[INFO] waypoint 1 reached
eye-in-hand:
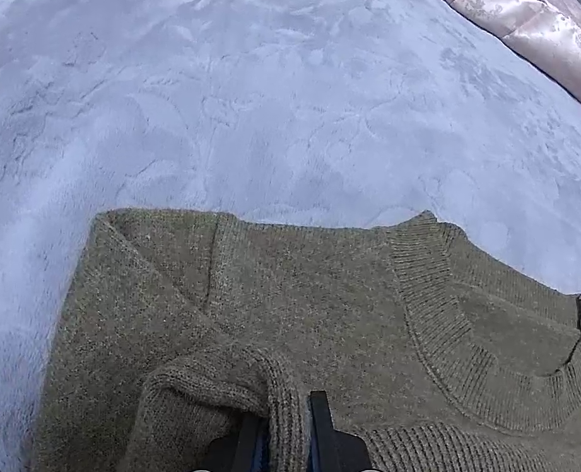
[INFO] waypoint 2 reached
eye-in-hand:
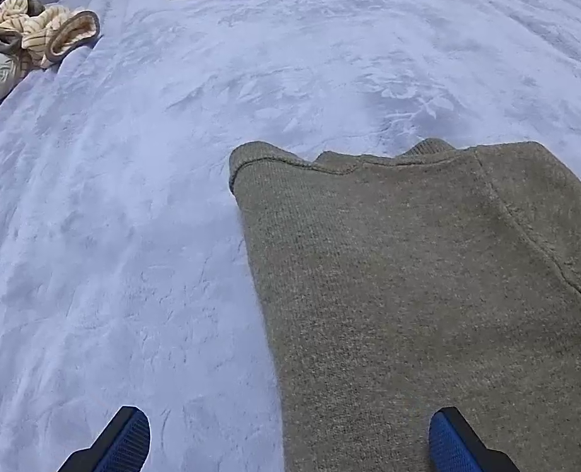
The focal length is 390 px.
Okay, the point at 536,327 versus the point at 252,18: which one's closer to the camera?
the point at 536,327

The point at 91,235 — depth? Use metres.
0.304 meters

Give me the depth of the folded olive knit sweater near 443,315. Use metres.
0.164 meters

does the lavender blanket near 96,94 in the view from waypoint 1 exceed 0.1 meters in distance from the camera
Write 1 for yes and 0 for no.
1

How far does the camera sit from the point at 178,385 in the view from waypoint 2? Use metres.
0.204 meters

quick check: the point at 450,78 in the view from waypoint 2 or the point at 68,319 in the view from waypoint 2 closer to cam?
the point at 68,319 in the view from waypoint 2

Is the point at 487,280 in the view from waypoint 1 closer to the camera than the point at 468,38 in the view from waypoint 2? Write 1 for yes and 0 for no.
1

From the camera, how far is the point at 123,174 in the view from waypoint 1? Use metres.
0.144 meters

